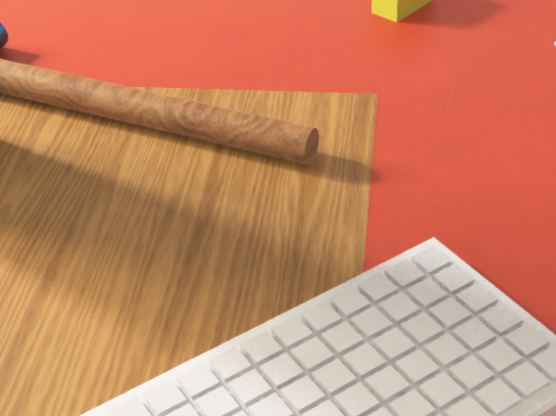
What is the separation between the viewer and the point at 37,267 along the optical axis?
59.4cm

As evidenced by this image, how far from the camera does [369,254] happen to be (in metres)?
0.589

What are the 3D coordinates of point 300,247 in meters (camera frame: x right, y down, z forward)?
(0.014, 0.024, 0.597)

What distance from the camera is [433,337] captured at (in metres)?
0.514

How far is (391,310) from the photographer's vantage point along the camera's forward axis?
1.733ft

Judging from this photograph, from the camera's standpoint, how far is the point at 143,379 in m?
0.522

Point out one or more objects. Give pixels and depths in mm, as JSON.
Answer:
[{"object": "hammer", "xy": [134, 103], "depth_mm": 690}]

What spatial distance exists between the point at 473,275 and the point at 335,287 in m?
0.077

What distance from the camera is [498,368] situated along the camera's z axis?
493 mm

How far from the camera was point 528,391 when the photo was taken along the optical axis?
481 millimetres

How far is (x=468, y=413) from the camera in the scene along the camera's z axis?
473mm

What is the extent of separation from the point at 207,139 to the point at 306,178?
0.078 m

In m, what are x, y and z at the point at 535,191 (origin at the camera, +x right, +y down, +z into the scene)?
(0.165, -0.011, 0.629)
